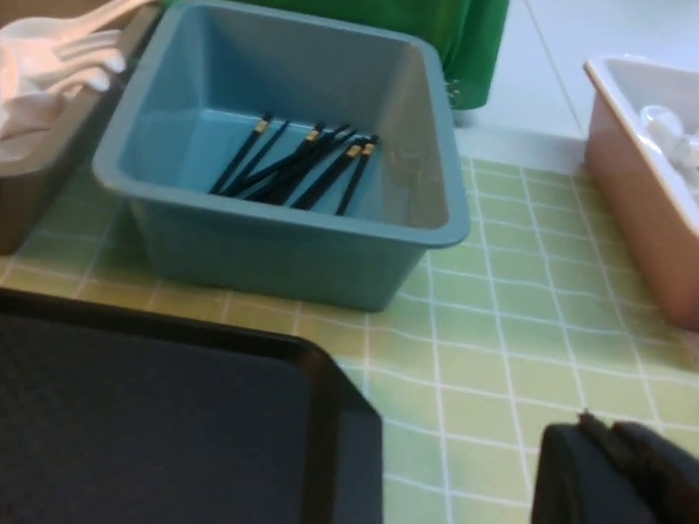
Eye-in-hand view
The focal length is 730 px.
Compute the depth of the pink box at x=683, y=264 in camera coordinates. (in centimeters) 51.8
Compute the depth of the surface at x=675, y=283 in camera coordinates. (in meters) 0.529
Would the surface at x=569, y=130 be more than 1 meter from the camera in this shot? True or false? false
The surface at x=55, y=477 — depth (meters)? 0.351
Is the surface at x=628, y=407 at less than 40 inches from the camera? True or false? true
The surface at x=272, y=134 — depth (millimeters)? 647
